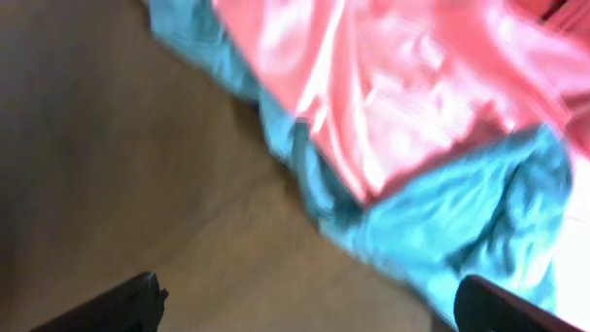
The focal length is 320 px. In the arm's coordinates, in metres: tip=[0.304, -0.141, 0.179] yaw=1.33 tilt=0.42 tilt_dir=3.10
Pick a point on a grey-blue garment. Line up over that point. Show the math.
Grey-blue garment: at (469, 222)
Where the gripper would land: (325, 217)
Gap right in the image ≈ 0.101 m
Gap up in the image ≈ 0.000 m
Image right, in the arm's axes = (cos(yaw), sin(yaw)) = (cos(1.33), sin(1.33)) = (0.238, 0.971)
Image up, in the arm's axes = (-sin(yaw), cos(yaw)) = (-0.971, 0.238)
Move = gap right × image right + gap up × image up = 0.101 × (0.238, 0.971) + 0.000 × (-0.971, 0.238) = (0.024, 0.098) m
Goal = tip + move = (0.304, -0.141) + (0.024, 0.098) = (0.328, -0.043) m
Length of the move = √(0.024² + 0.098²) = 0.101 m
Lined up to begin with (within 0.02 m)? 0.101 ≥ 0.02, so no
